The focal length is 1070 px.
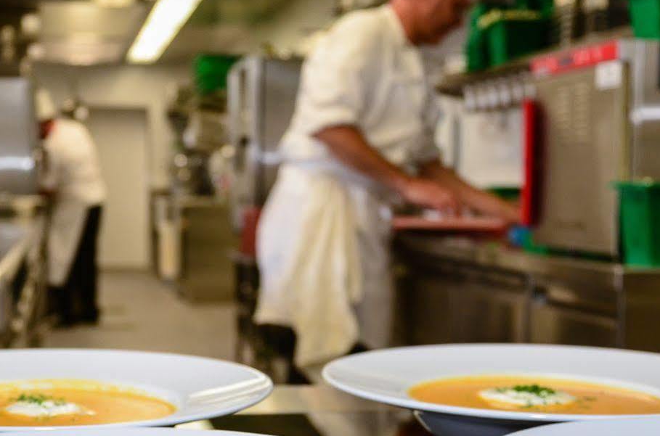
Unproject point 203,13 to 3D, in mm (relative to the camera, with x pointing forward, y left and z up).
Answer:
(10184, 1207, 1953)

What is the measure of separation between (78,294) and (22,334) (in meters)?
4.99

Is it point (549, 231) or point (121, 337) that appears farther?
point (121, 337)

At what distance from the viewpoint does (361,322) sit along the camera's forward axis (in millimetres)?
3461

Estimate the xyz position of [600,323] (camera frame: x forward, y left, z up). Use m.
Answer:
(2.75, -0.66, -0.26)

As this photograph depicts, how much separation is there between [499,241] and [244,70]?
98.8 inches

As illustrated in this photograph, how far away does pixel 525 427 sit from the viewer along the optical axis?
2.90ft

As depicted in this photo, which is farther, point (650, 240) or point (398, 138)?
point (398, 138)

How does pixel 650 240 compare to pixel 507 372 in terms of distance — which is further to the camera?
pixel 650 240

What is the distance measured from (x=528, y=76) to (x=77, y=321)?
18.0 ft

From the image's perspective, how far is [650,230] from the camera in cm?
260

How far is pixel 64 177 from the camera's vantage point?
339 inches

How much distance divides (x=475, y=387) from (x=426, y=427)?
16 centimetres

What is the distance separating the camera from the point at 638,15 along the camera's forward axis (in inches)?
118

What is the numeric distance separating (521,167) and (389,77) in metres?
1.53

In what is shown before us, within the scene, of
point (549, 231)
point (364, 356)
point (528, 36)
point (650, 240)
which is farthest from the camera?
point (528, 36)

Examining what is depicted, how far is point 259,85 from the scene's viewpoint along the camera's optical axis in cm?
568

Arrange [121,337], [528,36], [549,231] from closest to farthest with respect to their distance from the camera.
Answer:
1. [549,231]
2. [528,36]
3. [121,337]

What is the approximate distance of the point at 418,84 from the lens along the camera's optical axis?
3366mm

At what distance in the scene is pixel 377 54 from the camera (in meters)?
3.24

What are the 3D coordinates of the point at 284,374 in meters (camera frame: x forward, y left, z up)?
(3.97, 0.17, -0.58)

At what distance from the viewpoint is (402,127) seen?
132 inches

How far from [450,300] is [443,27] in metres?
0.98
